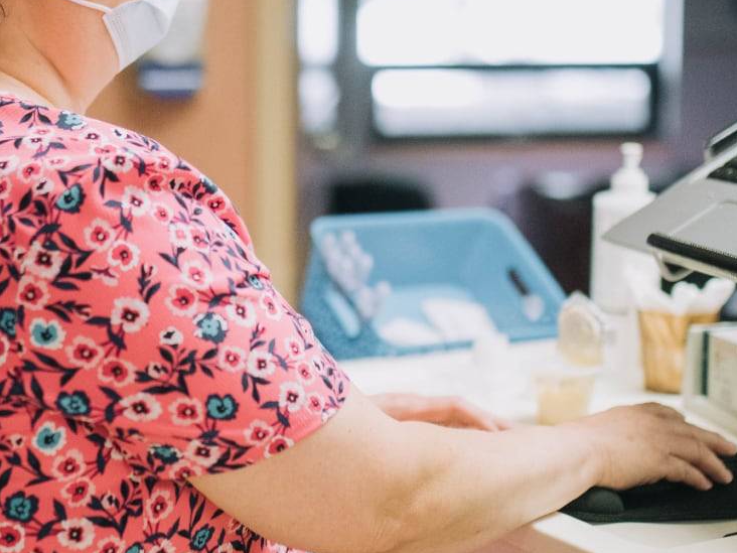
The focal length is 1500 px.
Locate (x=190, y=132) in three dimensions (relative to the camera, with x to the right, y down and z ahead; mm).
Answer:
(-328, -266, 2752)

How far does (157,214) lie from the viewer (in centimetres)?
94

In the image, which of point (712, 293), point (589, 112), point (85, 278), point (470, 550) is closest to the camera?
point (85, 278)

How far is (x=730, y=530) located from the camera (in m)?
1.21

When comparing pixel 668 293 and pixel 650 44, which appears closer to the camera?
pixel 668 293

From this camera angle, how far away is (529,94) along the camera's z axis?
21.1 feet

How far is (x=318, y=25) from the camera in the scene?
15.8ft

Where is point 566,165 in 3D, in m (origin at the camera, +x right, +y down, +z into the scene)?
(0.83, -0.47, 6.42)

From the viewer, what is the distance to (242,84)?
2.76 meters

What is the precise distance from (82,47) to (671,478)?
0.60 meters

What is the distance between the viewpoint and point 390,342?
5.91 ft

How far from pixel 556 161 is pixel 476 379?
191 inches

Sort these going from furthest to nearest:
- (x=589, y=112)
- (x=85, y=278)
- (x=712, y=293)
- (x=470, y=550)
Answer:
(x=589, y=112) → (x=712, y=293) → (x=470, y=550) → (x=85, y=278)

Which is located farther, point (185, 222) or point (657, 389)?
point (657, 389)

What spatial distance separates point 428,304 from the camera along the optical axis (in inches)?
74.5

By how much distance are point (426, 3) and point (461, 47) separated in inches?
9.3

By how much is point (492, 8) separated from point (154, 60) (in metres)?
3.86

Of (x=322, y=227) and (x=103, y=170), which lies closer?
(x=103, y=170)

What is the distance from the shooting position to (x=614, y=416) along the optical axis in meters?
1.28

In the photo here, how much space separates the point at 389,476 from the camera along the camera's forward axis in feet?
3.40

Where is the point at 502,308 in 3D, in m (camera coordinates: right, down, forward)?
(0.17, 0.04, 1.94)

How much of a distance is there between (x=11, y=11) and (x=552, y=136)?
18.0 ft

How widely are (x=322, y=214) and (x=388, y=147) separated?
2.61 feet
